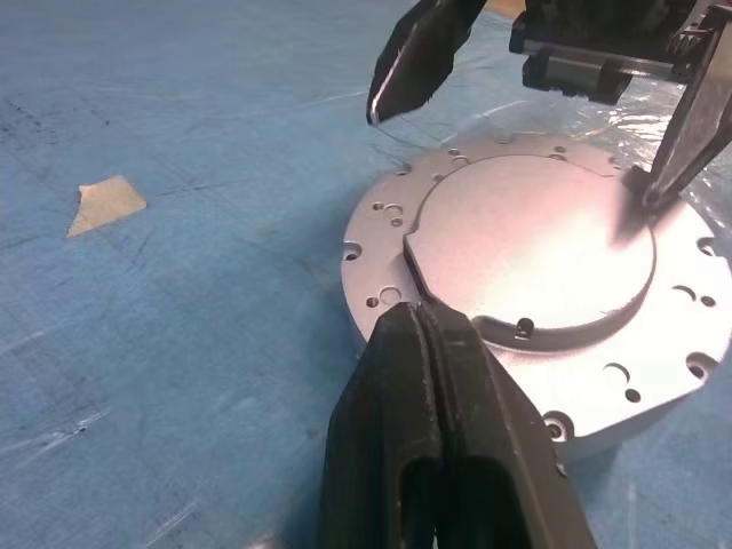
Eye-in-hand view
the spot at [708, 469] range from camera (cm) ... 13.1
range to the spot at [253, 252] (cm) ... 16.3
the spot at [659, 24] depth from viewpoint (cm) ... 13.8
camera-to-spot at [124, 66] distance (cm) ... 26.1
